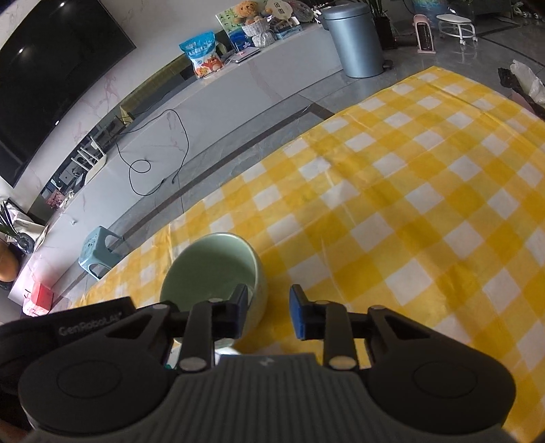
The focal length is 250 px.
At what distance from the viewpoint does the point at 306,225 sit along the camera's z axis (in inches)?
9.53

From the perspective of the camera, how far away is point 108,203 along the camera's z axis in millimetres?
1231

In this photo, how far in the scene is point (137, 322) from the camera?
0.247ft

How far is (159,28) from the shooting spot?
0.93 meters

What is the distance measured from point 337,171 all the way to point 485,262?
0.577ft

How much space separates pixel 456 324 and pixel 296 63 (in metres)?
1.34

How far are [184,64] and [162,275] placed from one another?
134.5cm

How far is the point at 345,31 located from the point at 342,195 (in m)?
1.14

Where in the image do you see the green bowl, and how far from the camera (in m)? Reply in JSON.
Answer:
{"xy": [218, 269], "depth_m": 0.202}

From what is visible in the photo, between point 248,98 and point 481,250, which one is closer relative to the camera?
point 481,250

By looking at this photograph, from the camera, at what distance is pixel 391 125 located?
266mm

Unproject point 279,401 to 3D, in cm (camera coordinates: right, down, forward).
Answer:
(0.2, 3.5, 4.4)

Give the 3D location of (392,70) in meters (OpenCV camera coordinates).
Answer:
(0.640, -0.819, 1.013)

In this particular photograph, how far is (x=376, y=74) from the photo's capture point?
1.04m

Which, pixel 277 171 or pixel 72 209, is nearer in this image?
pixel 277 171

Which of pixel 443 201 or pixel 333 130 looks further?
pixel 333 130

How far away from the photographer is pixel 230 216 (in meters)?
0.30

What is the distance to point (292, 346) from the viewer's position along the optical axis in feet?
0.60
